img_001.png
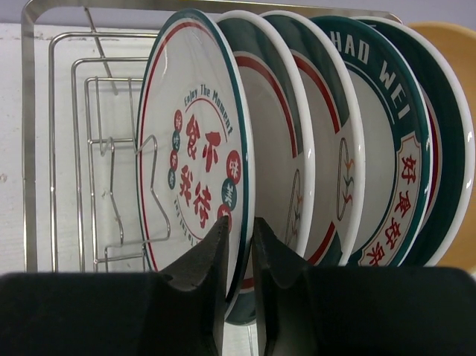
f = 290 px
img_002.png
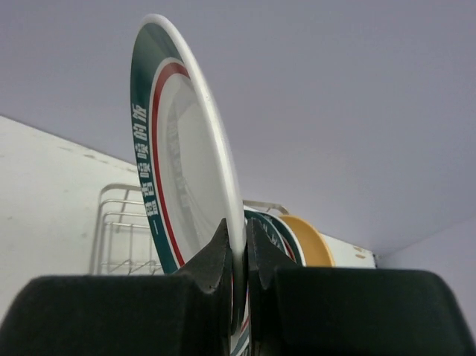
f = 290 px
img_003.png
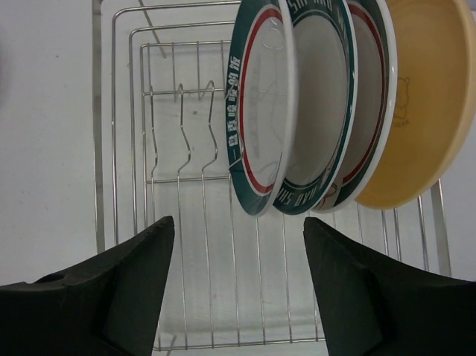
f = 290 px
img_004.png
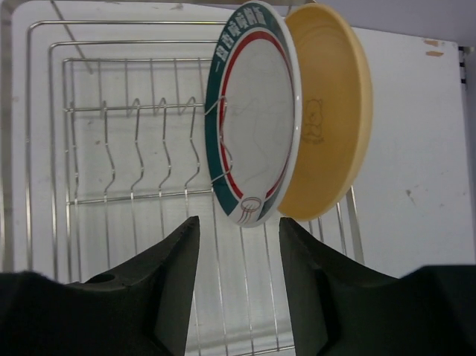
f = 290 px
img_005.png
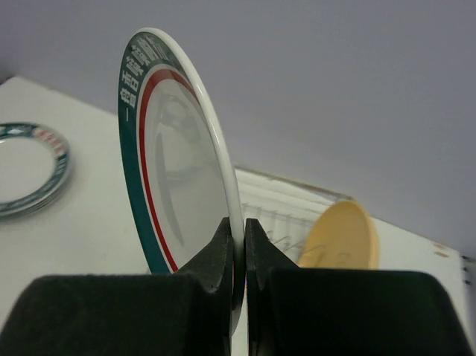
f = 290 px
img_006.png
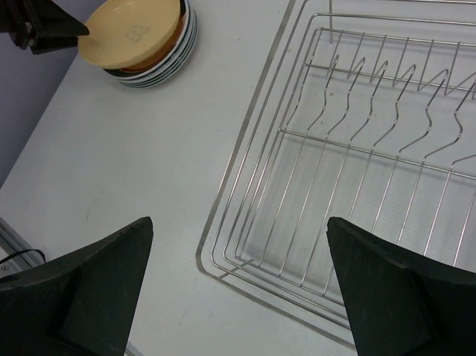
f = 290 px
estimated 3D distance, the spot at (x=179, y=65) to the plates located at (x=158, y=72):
4 centimetres.
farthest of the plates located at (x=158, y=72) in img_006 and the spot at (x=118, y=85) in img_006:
The spot at (x=118, y=85) in img_006.
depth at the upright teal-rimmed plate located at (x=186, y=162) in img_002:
21 centimetres.
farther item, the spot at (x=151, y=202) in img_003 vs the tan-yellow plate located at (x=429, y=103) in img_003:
The spot at (x=151, y=202) in img_003.
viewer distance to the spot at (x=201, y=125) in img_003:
37 centimetres.
